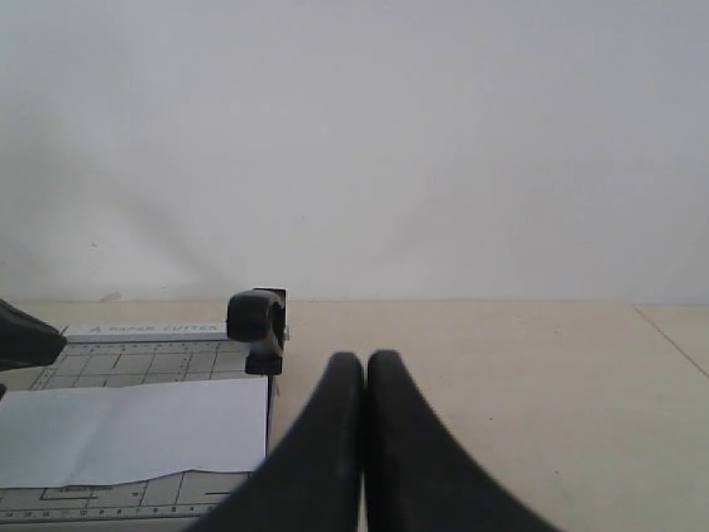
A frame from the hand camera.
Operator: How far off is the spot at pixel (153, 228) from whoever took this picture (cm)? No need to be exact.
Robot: about 68 centimeters
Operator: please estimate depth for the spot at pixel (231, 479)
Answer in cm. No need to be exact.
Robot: about 40 centimeters
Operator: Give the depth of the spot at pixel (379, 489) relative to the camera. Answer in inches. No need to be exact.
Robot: about 3 inches
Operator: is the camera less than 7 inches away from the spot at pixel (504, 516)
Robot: yes
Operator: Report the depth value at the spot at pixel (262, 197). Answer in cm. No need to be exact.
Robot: about 66 centimeters
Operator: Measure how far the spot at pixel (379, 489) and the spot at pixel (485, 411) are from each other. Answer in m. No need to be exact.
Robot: about 0.47 meters
